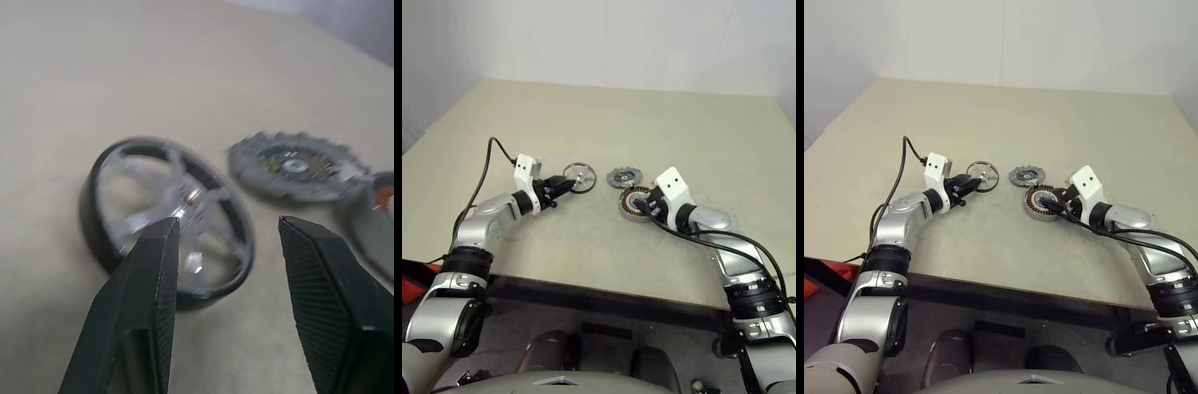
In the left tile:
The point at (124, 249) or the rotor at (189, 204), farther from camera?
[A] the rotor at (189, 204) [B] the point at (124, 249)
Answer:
A
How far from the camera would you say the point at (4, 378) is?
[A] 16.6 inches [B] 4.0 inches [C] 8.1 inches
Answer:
B
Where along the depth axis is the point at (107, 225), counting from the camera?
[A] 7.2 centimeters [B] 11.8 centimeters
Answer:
B
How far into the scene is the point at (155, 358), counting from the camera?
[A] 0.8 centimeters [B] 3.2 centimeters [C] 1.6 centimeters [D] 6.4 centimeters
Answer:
D
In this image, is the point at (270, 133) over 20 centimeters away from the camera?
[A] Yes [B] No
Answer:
A
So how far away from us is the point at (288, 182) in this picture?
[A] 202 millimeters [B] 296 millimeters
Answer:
A
